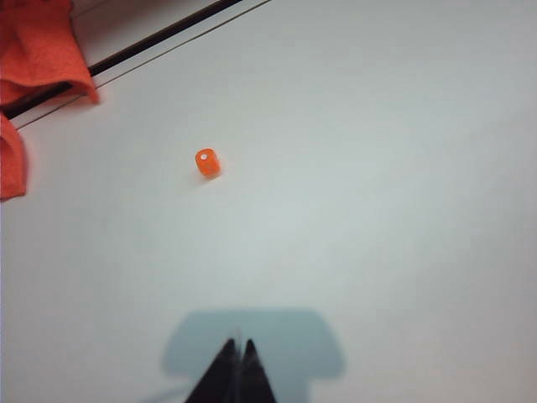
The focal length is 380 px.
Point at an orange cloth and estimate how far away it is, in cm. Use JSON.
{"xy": [39, 52], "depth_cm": 28.9}
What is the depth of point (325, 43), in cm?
26.7
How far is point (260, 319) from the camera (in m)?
0.192
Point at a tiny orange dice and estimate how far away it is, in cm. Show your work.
Pixel: (207, 163)
Edges: (202, 149), (213, 176)
Apparent size = sqrt((213 - 202)^2 + (176 - 149)^2) = 29 px
Actual size: about 1.8 cm
Depth = focal length * actual size / apparent size = 380 * 1.8 / 29 = 23.6 cm
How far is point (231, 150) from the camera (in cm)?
24.3
